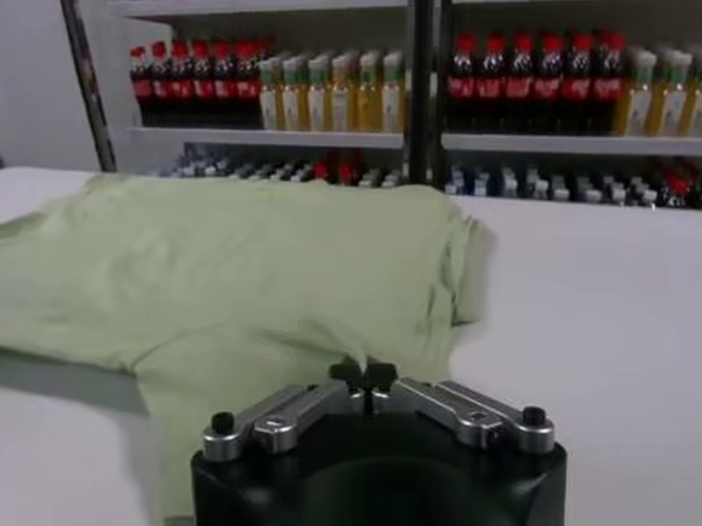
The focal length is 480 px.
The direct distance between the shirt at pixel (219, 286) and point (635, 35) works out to 1461 mm.
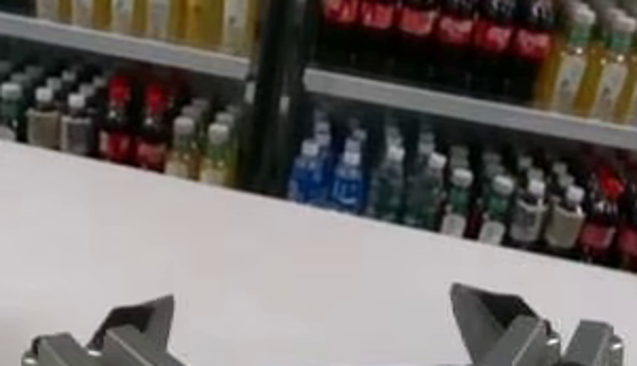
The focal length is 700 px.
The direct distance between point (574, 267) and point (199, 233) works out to 312 mm.
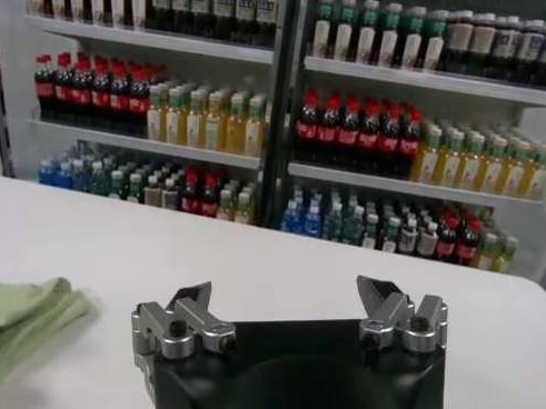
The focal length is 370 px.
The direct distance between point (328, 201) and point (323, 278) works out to 946 mm.
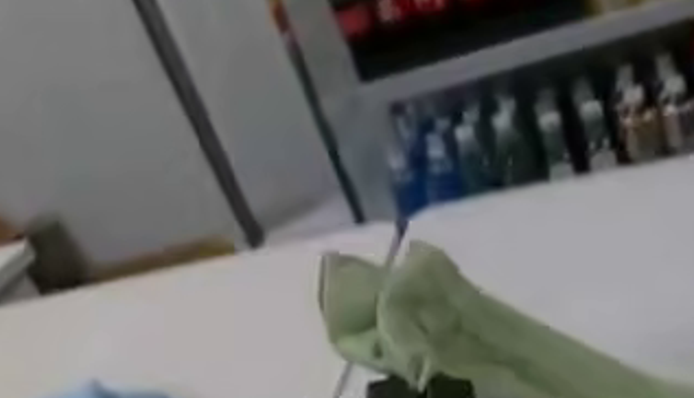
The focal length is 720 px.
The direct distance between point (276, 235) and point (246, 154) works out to 273 mm.
